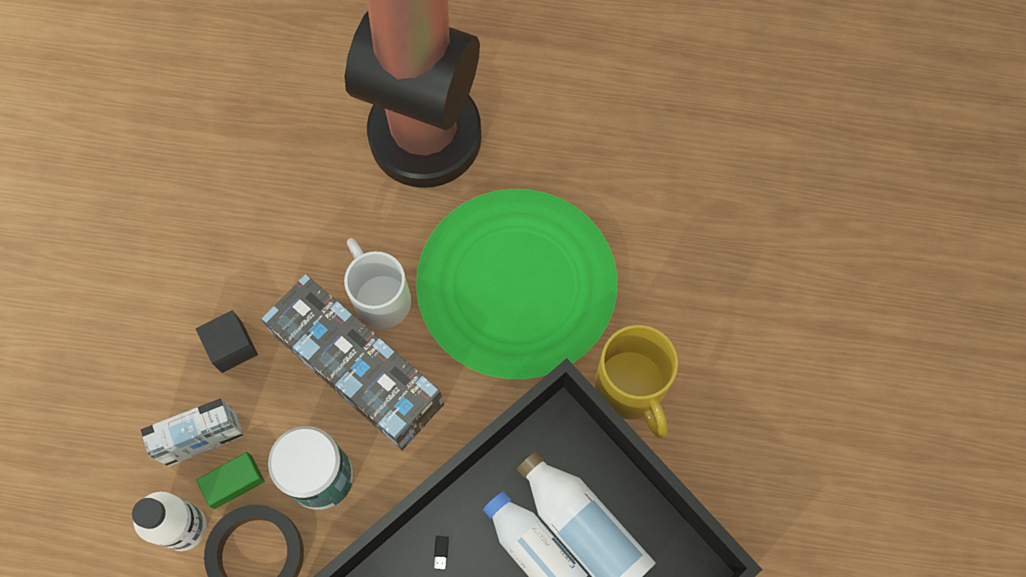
- The bottle seen at column 583, row 522 closer than 2 ft to the lens? (yes/no)
= No
- Please tell me the depth of the mug seen at column 637, row 374 as seen from the camera. (Unit: feet) Number only.
= 4.2
- 2 ft: is the box seen at column 354, row 362 farther than that from the camera? (yes/no)
= Yes
- From where this photo was taken, how far away is the surface at column 809, row 115 in feet? Number only.
= 4.6
- Compute the norm of the vector from the mug seen at column 637, row 374 to the box seen at column 354, row 362. (Unit: feet) Number only.
= 1.1
- what is distance of the surface at column 233, row 110 to the camera
(Unit: feet) Number only.
= 4.6
- Find the depth of the surface at column 603, row 556. (Unit: feet) Number only.
= 3.8
